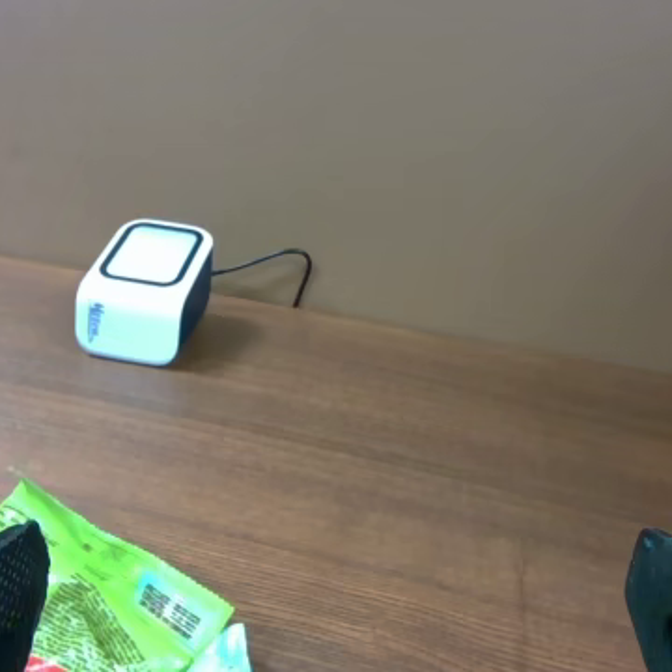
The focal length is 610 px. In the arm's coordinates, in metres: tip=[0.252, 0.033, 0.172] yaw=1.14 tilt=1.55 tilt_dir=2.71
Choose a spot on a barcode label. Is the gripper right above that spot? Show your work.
Barcode label: at (167, 607)
Spot straight below the gripper: below the picture
Offset right in the picture ≈ -0.057 m
Offset up in the picture ≈ 0.116 m
Picture right, in the arm's axes = (cos(yaw), sin(yaw)) = (cos(1.14), sin(1.14)) = (0.418, 0.909)
Picture up, in the arm's axes = (-sin(yaw), cos(yaw)) = (-0.909, 0.418)
Move = offset right × picture right + offset up × picture up = -0.057 × (0.418, 0.909) + 0.116 × (-0.909, 0.418) = (-0.129, -0.003) m
Goal = tip + move = (0.252, 0.033) + (-0.129, -0.003) = (0.123, 0.030) m
Distance to move = √((-0.129)² + (-0.003)²) = 0.129 m
Lined up (within 0.02 m)? 0.129 ≥ 0.02, so no
